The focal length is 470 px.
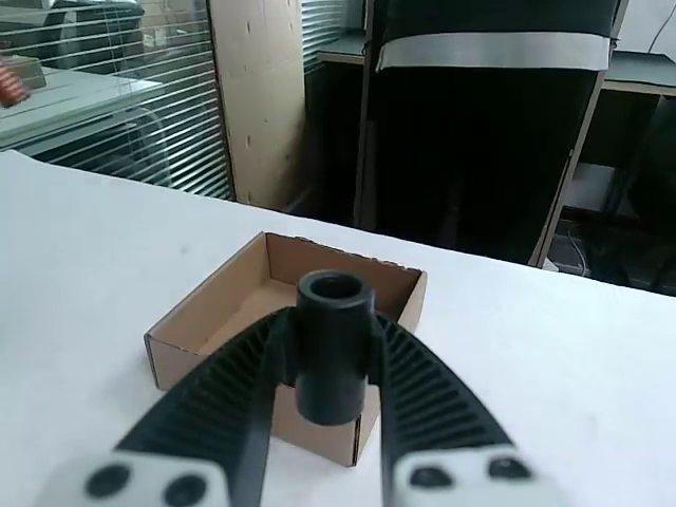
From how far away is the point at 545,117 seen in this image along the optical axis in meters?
0.80

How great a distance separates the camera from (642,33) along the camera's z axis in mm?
1447

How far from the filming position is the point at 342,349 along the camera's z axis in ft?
0.40

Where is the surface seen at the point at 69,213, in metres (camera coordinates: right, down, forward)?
(-0.319, -0.046, 0.546)

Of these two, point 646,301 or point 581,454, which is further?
point 646,301

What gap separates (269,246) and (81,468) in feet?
1.17

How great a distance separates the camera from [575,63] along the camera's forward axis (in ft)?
2.38

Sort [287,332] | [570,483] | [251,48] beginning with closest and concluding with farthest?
[287,332]
[570,483]
[251,48]

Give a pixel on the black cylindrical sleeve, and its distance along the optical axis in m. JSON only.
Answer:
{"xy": [335, 342], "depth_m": 0.121}

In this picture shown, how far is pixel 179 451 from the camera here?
0.268ft

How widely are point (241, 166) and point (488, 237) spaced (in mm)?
618

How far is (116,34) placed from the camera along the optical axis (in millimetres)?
886

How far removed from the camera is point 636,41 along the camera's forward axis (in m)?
1.46

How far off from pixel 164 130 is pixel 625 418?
0.95m

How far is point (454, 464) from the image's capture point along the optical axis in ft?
0.26

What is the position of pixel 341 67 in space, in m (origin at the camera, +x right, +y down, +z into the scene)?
(-0.021, -0.595, 1.521)

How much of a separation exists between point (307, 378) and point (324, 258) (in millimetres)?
287

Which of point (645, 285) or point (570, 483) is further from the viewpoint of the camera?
point (645, 285)
